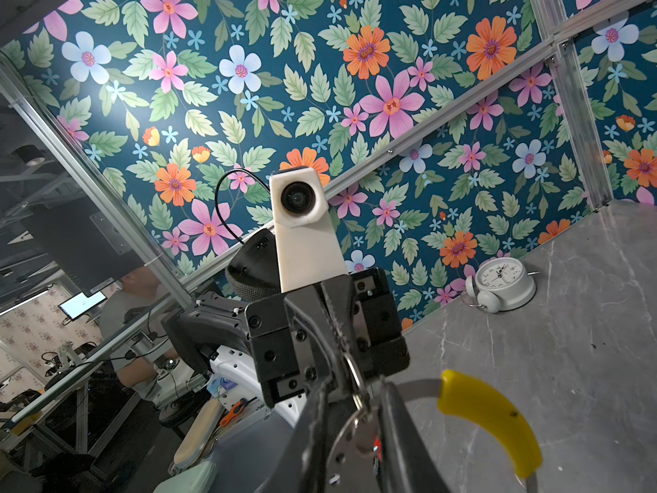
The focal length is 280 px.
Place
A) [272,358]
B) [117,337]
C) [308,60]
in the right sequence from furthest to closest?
[117,337] > [308,60] > [272,358]

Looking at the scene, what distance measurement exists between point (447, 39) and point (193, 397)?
1.49m

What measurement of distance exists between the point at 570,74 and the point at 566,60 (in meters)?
0.03

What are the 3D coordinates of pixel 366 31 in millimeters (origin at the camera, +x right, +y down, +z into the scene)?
(85, -440, 585)

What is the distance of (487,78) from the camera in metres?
0.61

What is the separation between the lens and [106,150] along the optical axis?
64.5 centimetres

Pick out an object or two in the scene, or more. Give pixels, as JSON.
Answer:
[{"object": "small silver ring", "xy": [357, 376]}]

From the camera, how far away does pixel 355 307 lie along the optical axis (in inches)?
7.34

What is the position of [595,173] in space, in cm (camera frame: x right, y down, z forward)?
(68.0, -17.5, 64.2)

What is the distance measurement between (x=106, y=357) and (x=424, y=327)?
79.0 cm

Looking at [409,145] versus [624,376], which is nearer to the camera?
[624,376]

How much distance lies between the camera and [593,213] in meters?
0.63

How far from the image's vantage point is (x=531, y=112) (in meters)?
0.63

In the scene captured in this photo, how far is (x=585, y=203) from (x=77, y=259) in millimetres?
1310

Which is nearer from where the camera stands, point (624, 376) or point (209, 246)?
point (624, 376)

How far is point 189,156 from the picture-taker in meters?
0.65

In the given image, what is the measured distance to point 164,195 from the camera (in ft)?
2.21

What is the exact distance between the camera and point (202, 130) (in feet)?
2.09
